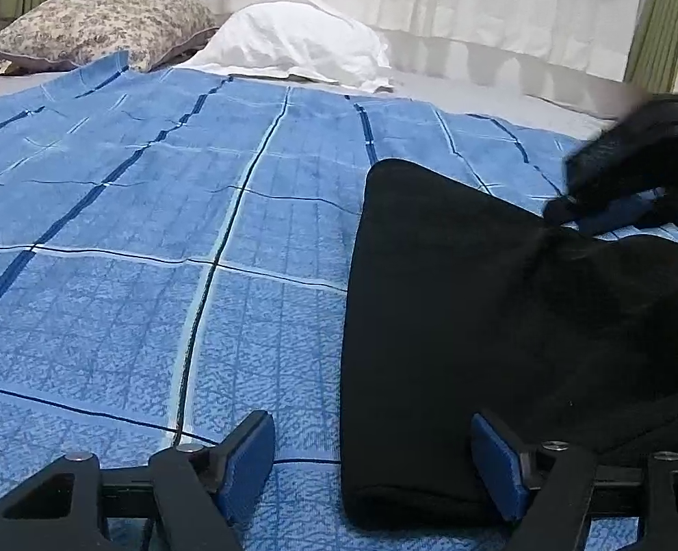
The camera depth at point (533, 282) is 254 millimeters.
From the lens, point (336, 349) is about 207 millimeters away.
The real-world distance between point (533, 282) and point (367, 56) is approximately 1014 millimeters.
Measured point to point, point (336, 349) and point (495, 59) are 1732 millimeters apart.
From the lens, point (367, 56) is about 1125 millimeters away.
Of the two, point (316, 7) and point (415, 287), the farther is point (316, 7).
Along the camera's viewing axis, point (495, 59) is 1643 millimeters out.
